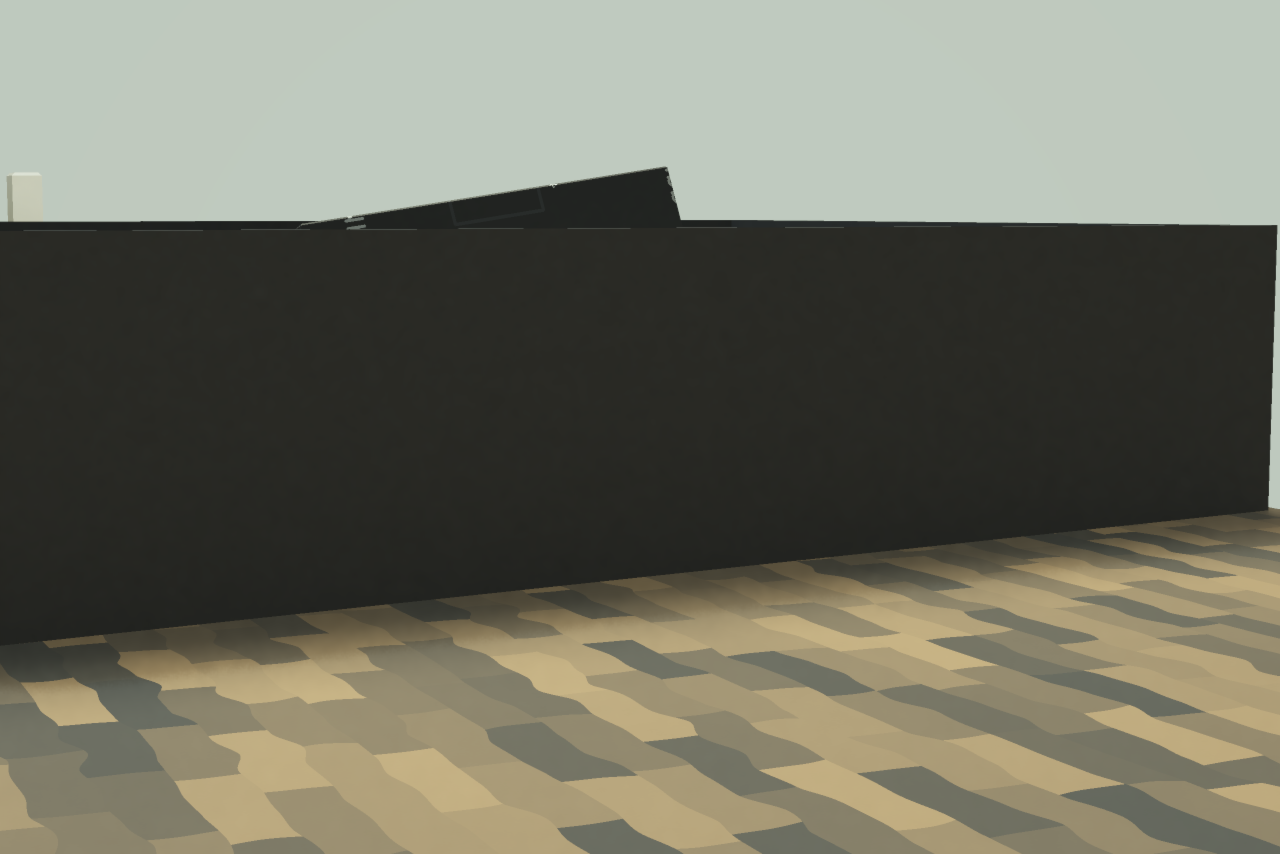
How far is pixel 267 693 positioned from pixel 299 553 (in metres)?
0.11

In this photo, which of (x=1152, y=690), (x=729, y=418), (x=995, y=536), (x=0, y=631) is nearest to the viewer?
(x=1152, y=690)

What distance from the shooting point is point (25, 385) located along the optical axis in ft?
2.00

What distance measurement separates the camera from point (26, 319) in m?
0.61

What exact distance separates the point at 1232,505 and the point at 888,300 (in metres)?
0.20

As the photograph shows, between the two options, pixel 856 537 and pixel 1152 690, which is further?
pixel 856 537

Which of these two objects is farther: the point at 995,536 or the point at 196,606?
the point at 995,536

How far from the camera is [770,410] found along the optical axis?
0.75m

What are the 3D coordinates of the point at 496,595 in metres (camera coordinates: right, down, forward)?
(-0.047, 0.055, 0.693)

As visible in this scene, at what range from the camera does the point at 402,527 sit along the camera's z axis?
0.68 metres

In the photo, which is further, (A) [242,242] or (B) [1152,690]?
(A) [242,242]

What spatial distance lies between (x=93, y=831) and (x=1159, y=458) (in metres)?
0.54

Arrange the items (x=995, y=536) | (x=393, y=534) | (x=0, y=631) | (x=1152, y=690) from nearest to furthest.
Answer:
(x=1152, y=690)
(x=0, y=631)
(x=393, y=534)
(x=995, y=536)

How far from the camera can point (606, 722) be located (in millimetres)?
522

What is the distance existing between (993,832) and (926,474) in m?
0.37

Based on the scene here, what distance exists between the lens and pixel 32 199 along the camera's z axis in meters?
2.80

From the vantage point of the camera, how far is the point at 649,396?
72.3 cm

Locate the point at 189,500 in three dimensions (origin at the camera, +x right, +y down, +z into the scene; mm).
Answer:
(-137, 22, 639)

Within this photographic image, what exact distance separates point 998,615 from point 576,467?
15.0cm

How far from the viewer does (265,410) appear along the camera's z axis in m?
0.65

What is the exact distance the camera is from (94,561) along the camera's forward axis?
2.051ft

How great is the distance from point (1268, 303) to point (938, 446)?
183mm

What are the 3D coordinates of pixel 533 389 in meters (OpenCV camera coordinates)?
(-0.035, -0.012, 0.699)
